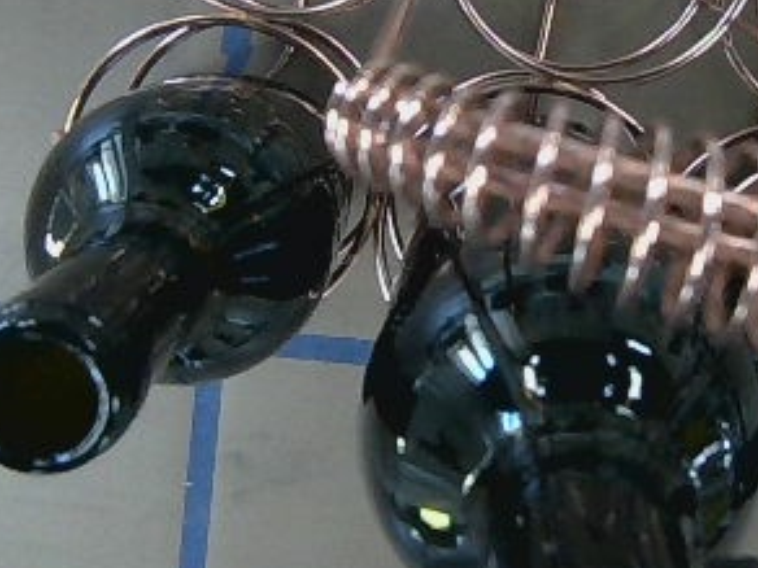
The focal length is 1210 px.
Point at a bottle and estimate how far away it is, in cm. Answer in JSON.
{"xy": [183, 211], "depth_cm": 24.9}
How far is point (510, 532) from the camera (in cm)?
16.5
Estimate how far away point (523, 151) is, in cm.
12.0
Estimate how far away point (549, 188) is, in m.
0.119
